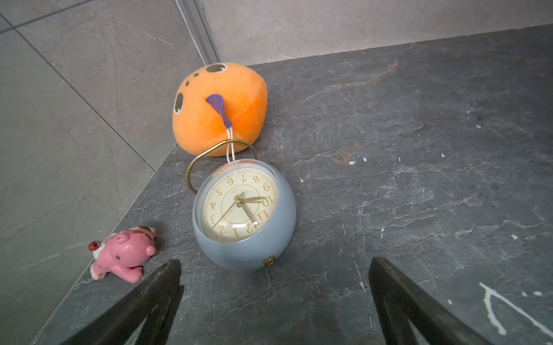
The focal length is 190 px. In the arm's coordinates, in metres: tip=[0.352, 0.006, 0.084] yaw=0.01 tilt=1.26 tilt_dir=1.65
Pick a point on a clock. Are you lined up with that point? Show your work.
Clock: at (243, 215)
Where the gripper would land, going straight down: (295, 307)
Offset right in the image ≈ -0.031 m
Offset up in the image ≈ 0.049 m
Image right, in the arm's axes = (cos(yaw), sin(yaw)) = (cos(0.01), sin(0.01)) = (1.000, 0.010)
Image up, in the arm's axes = (-sin(yaw), cos(yaw)) = (-0.010, 1.000)
Move = offset right × image right + offset up × image up = -0.031 × (1.000, 0.010) + 0.049 × (-0.010, 1.000) = (-0.031, 0.049) m
Target = tip + move = (0.352, 0.006) + (-0.031, 0.049) = (0.321, 0.055) m
Length of the move = √((-0.031)² + 0.049²) = 0.058 m
Lined up (within 0.02 m)? 0.058 ≥ 0.02, so no
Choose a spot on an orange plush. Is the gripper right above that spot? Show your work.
Orange plush: at (219, 107)
Where the gripper would land, going straight down: (295, 307)
Offset right in the image ≈ -0.051 m
Offset up in the image ≈ 0.138 m
Image right, in the arm's axes = (cos(yaw), sin(yaw)) = (cos(0.01), sin(0.01)) = (1.000, 0.010)
Image up, in the arm's axes = (-sin(yaw), cos(yaw)) = (-0.010, 1.000)
Move = offset right × image right + offset up × image up = -0.051 × (1.000, 0.010) + 0.138 × (-0.010, 1.000) = (-0.052, 0.137) m
Target = tip + move = (0.352, 0.006) + (-0.052, 0.137) = (0.300, 0.143) m
Length of the move = √((-0.052)² + 0.137²) = 0.147 m
Lined up (within 0.02 m)? 0.147 ≥ 0.02, so no
